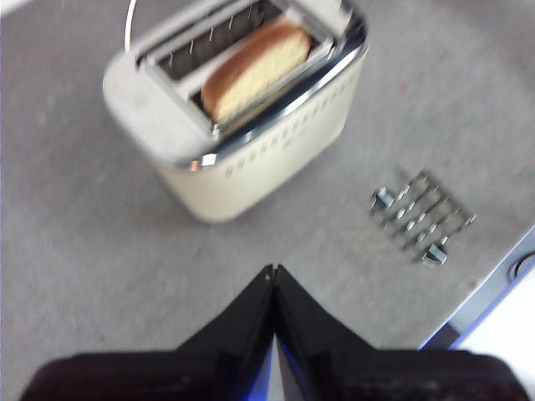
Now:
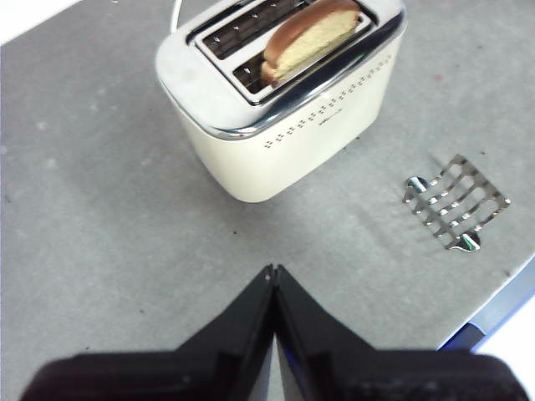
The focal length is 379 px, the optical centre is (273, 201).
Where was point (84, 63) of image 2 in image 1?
[31, 70]
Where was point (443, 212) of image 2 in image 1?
[410, 226]
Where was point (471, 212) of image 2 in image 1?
[437, 225]
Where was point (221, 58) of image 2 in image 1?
[177, 78]
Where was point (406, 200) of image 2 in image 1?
[373, 214]
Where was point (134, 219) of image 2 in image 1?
[90, 241]
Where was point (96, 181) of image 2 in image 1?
[48, 201]
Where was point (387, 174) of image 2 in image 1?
[354, 187]
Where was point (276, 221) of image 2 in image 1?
[242, 240]
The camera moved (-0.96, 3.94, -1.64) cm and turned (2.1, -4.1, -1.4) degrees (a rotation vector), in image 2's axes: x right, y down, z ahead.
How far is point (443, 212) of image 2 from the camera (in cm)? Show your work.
Match in image 1: (410, 226)
Lens distortion: small
Corrected for the turn = (410, 226) rotated by (-2.1, 4.1, 1.4) degrees = (441, 245)
Parallax in y = 245 − 212 = 33 px
Pixels from centre = 245 − 201 = 44 px
Depth = (focal length × move down − pixels from centre × move ahead) / parallax = (379 × 3.94 − 44 × (-1.64)) / 33 = (1493.26 − (-72.16)) / 33 = 1565.42 / 33 = 47.4 cm
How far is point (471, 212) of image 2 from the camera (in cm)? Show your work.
Match in image 1: (437, 225)
Lens distortion: small
Corrected for the turn = (437, 225) rotated by (-2.1, 4.1, 1.4) degrees = (470, 245)
Parallax in y = 245 − 212 = 33 px
Pixels from centre = 245 − 201 = 44 px
Depth = (focal length × move down − pixels from centre × move ahead) / parallax = (379 × 3.94 − 44 × (-1.64)) / 33 = (1493.26 − (-72.16)) / 33 = 1565.42 / 33 = 47.4 cm
